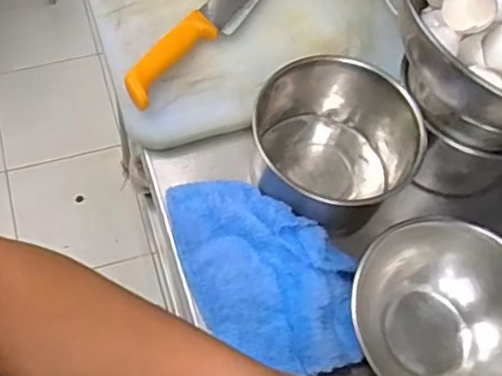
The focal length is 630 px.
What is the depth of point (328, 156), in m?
0.57
